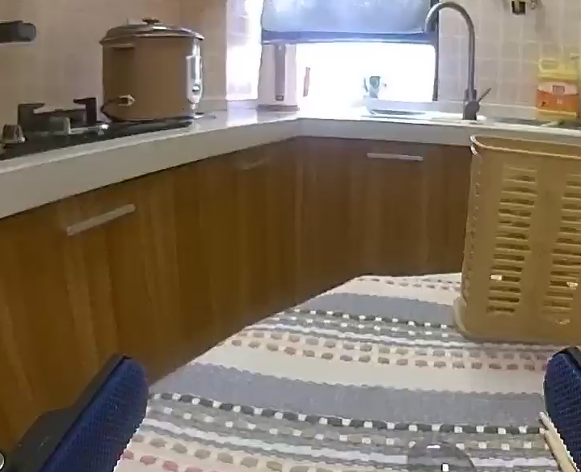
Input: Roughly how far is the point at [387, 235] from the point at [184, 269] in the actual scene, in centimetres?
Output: ~60.7 cm
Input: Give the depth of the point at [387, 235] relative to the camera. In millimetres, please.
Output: ~1297 mm
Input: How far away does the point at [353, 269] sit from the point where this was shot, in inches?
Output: ~53.6 in
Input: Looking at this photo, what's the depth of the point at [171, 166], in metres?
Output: ~0.814 m
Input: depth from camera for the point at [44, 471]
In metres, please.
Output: ~0.067 m
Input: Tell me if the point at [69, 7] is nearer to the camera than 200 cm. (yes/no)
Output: Yes
